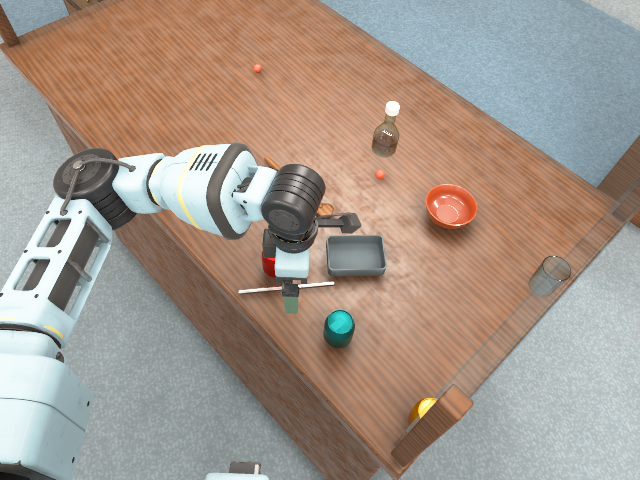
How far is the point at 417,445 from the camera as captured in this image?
2.240 ft

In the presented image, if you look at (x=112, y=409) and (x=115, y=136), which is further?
(x=112, y=409)

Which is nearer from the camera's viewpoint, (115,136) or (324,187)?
(324,187)

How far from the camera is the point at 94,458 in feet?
5.242

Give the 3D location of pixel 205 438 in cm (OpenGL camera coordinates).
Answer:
(-36.8, -63.9, -164.5)

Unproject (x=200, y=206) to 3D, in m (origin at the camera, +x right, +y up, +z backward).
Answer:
(-0.154, 0.043, -0.658)

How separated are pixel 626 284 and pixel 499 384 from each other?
0.716m

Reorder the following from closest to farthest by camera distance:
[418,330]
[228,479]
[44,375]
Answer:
[228,479] → [44,375] → [418,330]

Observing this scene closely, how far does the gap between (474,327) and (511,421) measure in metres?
0.979

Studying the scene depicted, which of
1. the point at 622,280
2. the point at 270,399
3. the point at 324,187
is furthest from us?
the point at 622,280

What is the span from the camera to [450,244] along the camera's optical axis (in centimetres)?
102.5

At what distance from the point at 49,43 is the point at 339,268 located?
0.959 m

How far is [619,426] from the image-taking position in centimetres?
172.9

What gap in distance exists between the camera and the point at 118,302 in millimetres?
1882

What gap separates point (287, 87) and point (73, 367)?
121.8cm

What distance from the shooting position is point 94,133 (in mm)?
1137

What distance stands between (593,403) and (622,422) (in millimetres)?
104

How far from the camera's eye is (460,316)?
3.089 ft

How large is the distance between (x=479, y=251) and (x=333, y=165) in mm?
358

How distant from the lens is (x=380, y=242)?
1004 mm

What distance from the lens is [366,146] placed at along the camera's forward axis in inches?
45.50

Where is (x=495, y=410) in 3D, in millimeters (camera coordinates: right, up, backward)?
(596, -579, -1738)
